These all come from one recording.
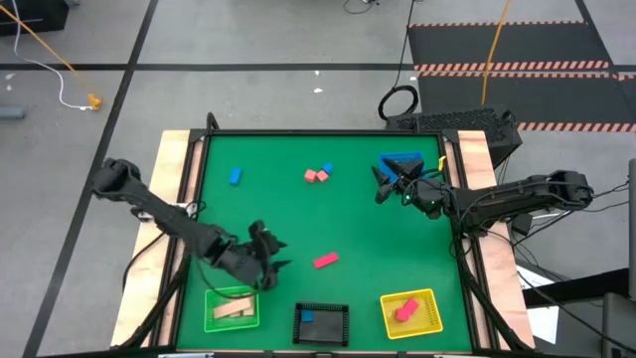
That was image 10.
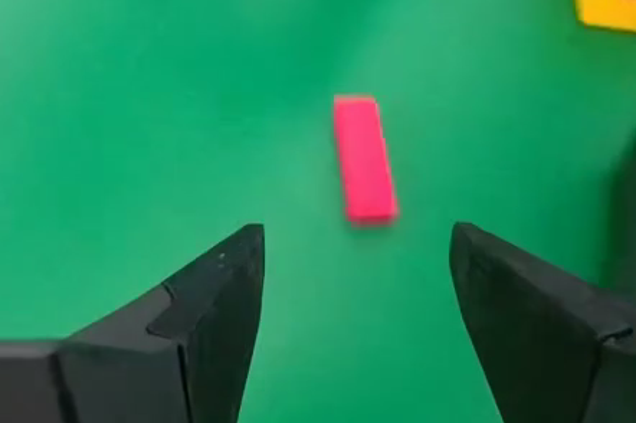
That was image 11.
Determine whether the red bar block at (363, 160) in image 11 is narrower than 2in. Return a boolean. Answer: True
